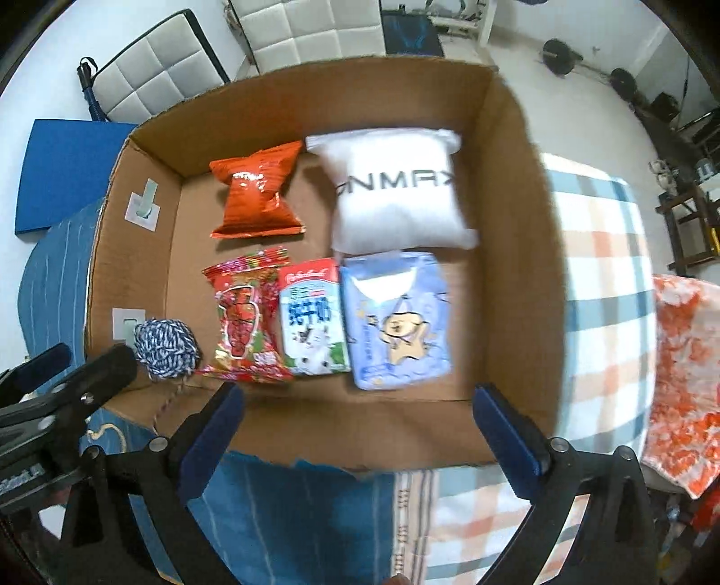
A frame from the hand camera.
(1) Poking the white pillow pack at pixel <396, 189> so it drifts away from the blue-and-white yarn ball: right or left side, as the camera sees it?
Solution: Left.
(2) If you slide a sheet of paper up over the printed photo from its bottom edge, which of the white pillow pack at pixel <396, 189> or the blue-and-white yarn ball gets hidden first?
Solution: The blue-and-white yarn ball.
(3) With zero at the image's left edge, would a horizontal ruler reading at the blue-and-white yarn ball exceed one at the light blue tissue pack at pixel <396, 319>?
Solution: No.
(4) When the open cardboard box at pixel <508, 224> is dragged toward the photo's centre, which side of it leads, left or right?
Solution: Left.
